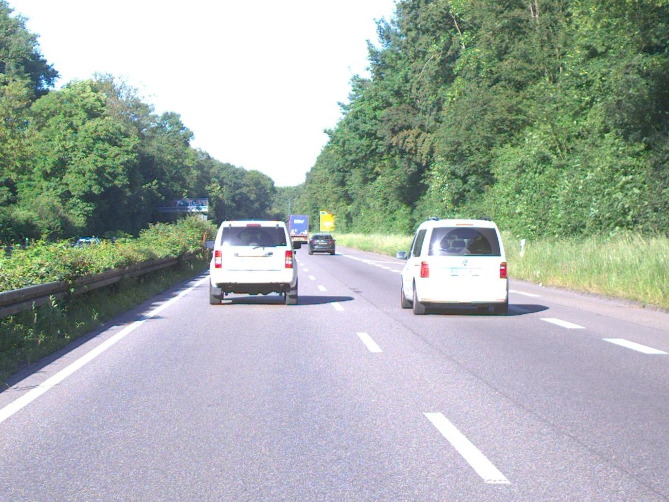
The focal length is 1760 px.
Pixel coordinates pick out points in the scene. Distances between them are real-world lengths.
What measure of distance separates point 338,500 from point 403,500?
1.24 feet

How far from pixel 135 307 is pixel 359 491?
21.0 meters

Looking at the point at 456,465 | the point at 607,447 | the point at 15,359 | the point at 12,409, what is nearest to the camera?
the point at 456,465

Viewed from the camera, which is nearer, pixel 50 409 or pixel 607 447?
pixel 607 447

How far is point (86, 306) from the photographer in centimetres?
2768

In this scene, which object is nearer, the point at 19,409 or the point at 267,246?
the point at 19,409

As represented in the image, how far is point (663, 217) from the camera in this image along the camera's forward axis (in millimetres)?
50512

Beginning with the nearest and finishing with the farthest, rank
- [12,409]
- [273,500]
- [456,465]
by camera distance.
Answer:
[273,500], [456,465], [12,409]

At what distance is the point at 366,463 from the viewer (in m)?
11.9

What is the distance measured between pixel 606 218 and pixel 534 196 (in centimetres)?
1316

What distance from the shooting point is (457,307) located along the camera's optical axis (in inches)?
1266

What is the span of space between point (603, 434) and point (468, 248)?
1788cm

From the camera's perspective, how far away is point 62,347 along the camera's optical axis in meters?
21.7

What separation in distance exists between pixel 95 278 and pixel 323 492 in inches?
727

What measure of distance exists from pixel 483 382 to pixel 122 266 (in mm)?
15925

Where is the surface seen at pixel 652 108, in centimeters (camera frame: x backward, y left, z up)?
(-5014, -900, 401)

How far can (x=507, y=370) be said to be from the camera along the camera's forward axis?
20.0m

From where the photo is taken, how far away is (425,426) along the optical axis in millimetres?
14050

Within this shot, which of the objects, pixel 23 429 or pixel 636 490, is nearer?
pixel 636 490

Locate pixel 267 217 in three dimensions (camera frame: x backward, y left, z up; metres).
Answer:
(-35.55, 1.36, 0.66)

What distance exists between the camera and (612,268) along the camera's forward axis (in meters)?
44.7

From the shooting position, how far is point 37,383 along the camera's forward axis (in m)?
17.4

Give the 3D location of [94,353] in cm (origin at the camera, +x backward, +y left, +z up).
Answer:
(-2176, 297, -127)
